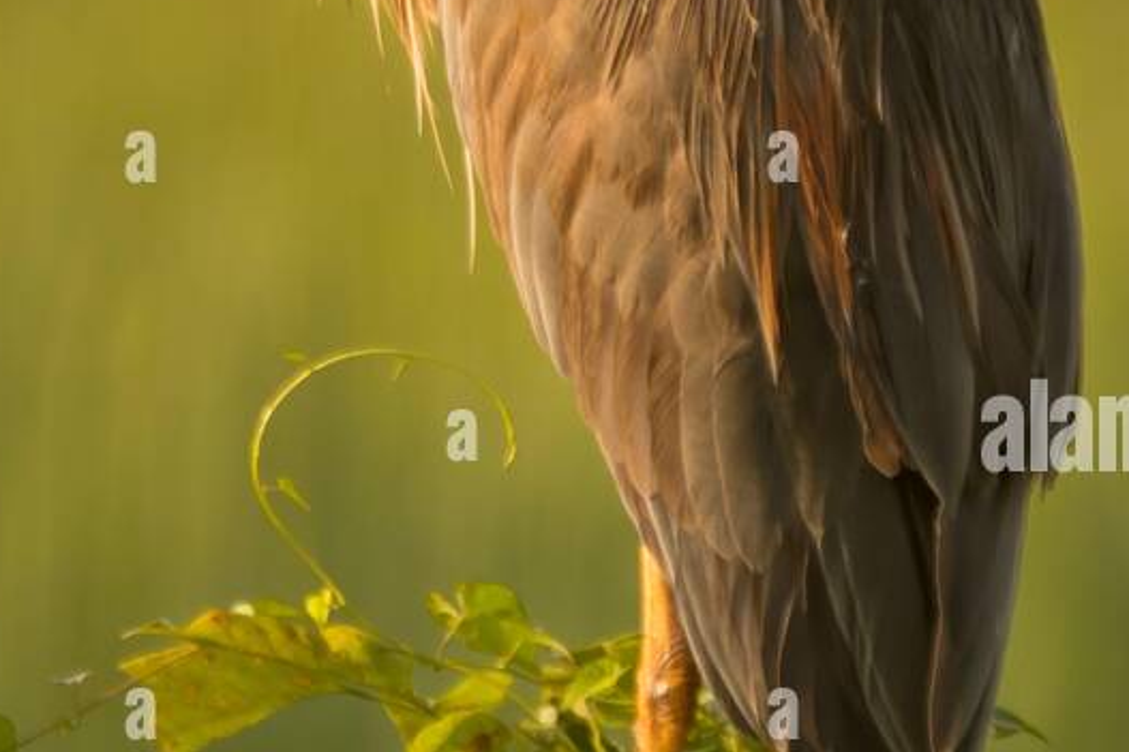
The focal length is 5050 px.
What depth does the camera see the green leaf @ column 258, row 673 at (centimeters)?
It's 148.3 cm away.

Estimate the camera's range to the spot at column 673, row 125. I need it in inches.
I'd say 68.0 in.

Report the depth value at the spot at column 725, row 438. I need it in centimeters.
It's roughly 168.5 cm from the lens.

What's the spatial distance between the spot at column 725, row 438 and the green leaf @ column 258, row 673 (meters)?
That's roughly 0.255 m.

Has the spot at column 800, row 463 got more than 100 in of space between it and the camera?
no

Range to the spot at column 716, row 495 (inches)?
The camera is 66.2 in from the spot at column 716, row 495.

